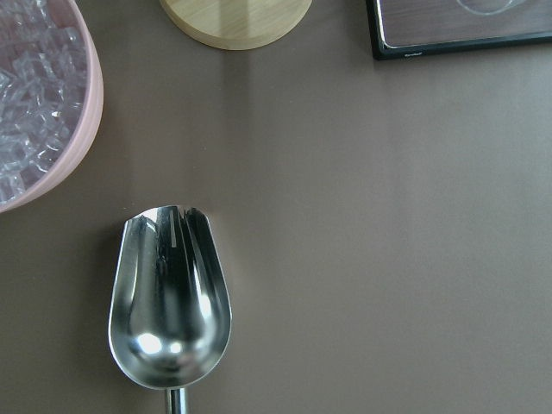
* **the spot at pixel (143,80) z-depth:** 35.8 cm.
* **sensor-to-spot at pixel (140,119) distance:** 35.7 cm.
* **camera range to the spot at pixel (346,95):** 36.5 cm.
* **larger camera distance the spot at pixel (23,94) or the spot at pixel (475,161):** The spot at pixel (475,161).
* **range the spot at pixel (140,119) to the spot at pixel (143,80):** 3.5 cm.
* **the spot at pixel (410,103) depth (from camera):** 36.7 cm.
* **distance from camera to the spot at pixel (428,37):** 35.9 cm.
* **distance from the spot at pixel (475,161) to the spot at pixel (23,94):** 38.5 cm.
